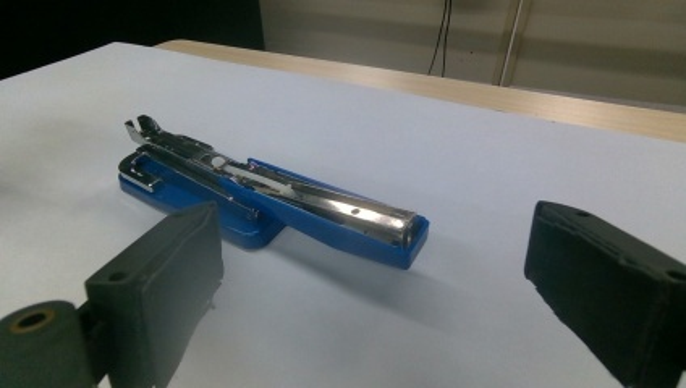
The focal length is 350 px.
pixel (62,133) z-depth ... 0.313 m.
pixel (444,37) rearward offset from pixel (502,241) ... 1.114 m.
pixel (466,120) camera depth ... 0.292 m.
farther item, pixel (44,180) vs pixel (114,235) ... Pixel (44,180).
distance from camera to pixel (639,65) ... 1.112 m.
point-to-point distance pixel (44,180)–pixel (444,37) ... 1.333 m.
